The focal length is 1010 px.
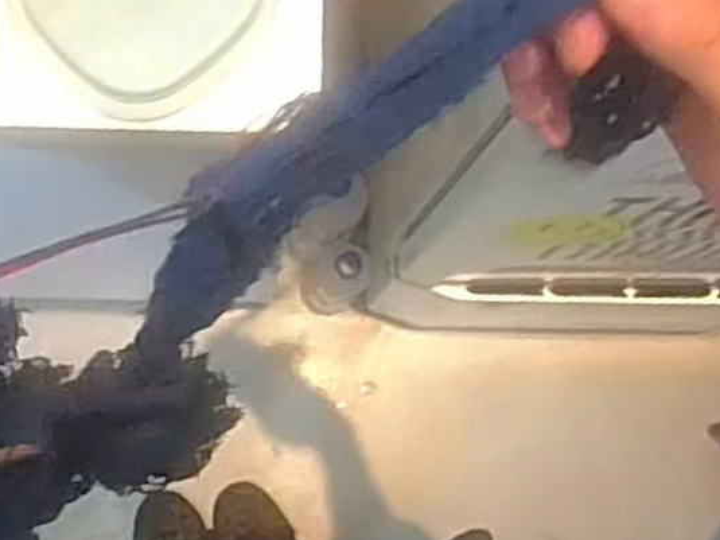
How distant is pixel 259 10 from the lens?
1.851 ft

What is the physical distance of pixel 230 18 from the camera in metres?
0.56

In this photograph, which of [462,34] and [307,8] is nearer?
[462,34]

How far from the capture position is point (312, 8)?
22.42 inches

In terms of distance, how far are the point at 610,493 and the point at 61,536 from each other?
783 millimetres

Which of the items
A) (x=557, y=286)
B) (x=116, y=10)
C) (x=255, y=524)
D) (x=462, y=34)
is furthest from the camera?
(x=255, y=524)

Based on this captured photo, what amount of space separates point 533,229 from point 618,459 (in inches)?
25.40

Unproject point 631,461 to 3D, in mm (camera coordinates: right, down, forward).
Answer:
(368, 263, 1433)

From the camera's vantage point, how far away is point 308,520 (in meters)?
1.44

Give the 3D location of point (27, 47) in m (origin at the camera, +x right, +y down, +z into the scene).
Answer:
(-0.185, -0.124, 0.548)

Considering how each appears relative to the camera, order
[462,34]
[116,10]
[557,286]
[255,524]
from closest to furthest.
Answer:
[462,34] < [116,10] < [557,286] < [255,524]

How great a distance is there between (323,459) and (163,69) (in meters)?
0.97

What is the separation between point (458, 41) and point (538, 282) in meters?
1.01

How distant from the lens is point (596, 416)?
4.708 feet

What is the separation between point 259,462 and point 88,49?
38.70 inches

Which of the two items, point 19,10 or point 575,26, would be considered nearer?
point 575,26

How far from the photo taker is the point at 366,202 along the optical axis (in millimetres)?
1361

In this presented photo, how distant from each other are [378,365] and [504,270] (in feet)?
1.13

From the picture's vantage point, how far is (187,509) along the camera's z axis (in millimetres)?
1402

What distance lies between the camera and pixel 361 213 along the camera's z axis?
138.0 cm

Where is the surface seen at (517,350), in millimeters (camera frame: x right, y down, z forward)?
(216, 113, 1439)

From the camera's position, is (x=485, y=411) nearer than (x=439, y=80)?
No

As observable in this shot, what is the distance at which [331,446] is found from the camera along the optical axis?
143.7 cm
